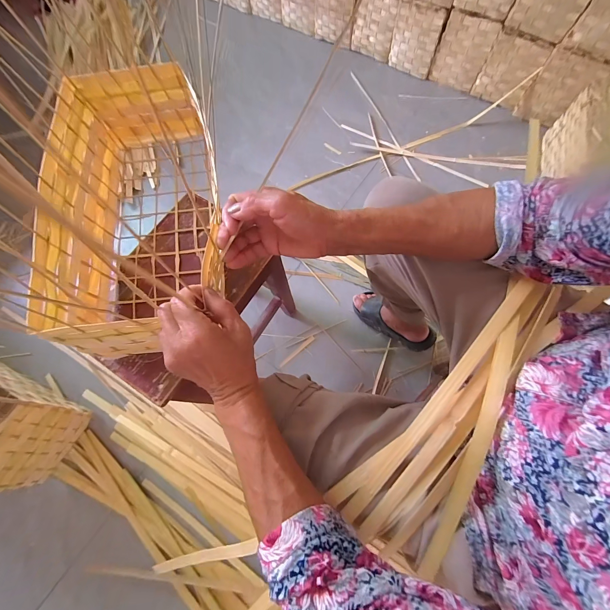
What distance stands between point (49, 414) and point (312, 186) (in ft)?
3.178

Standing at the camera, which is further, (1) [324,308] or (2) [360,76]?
(2) [360,76]

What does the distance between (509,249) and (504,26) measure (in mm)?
1134

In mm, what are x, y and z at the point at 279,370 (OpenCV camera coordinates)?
(-70, 182, 776)

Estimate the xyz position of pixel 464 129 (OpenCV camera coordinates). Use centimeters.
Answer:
(59.3, -65.2, 103.9)

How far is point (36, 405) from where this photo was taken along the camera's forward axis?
1.943ft

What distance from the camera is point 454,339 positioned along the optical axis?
15.12 inches

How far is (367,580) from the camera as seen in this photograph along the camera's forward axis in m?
0.213

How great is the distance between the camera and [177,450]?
699mm

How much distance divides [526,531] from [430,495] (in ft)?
0.262

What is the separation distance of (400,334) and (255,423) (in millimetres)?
527

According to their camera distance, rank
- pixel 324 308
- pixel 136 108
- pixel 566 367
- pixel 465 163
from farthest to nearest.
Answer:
1. pixel 465 163
2. pixel 324 308
3. pixel 136 108
4. pixel 566 367

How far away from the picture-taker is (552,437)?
23.4 cm

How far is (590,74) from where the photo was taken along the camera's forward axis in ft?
2.876

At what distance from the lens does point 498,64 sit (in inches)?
38.27

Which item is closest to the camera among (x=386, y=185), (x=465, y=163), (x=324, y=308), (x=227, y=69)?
(x=386, y=185)

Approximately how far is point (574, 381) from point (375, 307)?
19.90 inches

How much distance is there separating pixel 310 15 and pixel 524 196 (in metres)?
1.524

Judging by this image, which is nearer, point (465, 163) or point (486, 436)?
point (486, 436)

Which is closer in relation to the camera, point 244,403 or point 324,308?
point 244,403

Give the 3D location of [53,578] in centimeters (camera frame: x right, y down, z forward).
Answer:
(-59.0, 64.2, 65.7)

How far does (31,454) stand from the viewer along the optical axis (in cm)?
63.0

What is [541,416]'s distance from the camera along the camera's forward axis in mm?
243
